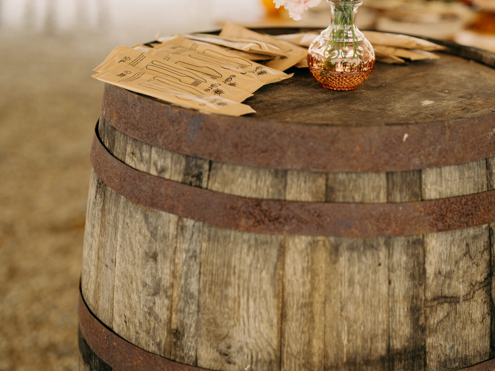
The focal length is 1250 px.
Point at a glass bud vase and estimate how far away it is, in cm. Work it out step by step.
Pixel: (341, 49)
Endpoints: (338, 88), (345, 0)
Size in the image = √((345 − 338)² + (88 − 0)²) = 88 px
Physical size ≈ 12.5 cm
Depth = focal length × physical size ÷ size in the image = 1250 × 12.5 ÷ 88 = 177.6 cm
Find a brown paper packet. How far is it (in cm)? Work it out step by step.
Pixel: (199, 69)
Endpoints: (110, 55), (290, 76)
Size in the image = √((290 − 110)² + (76 − 55)²) = 181 px
Physical size ≈ 25.4 cm
Depth = focal length × physical size ÷ size in the image = 1250 × 25.4 ÷ 181 = 175.4 cm
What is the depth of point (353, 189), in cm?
155.5
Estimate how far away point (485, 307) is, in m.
1.639
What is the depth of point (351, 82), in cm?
178.4
